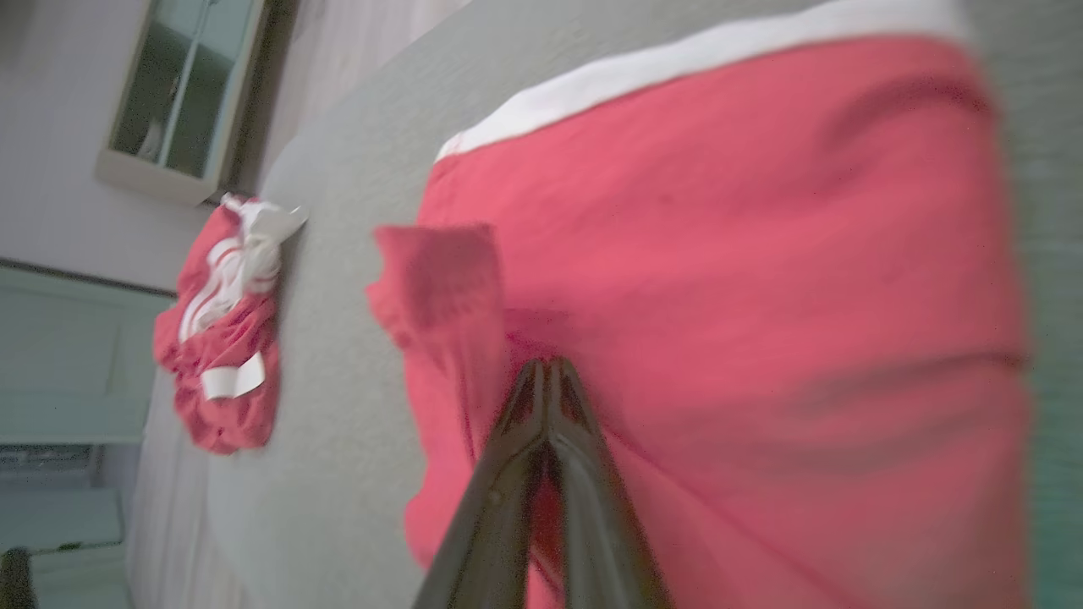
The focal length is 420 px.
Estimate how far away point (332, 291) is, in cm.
27.9
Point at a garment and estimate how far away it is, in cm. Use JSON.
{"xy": [216, 345], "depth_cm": 33.7}
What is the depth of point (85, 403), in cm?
166.8
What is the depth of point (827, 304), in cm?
7.2
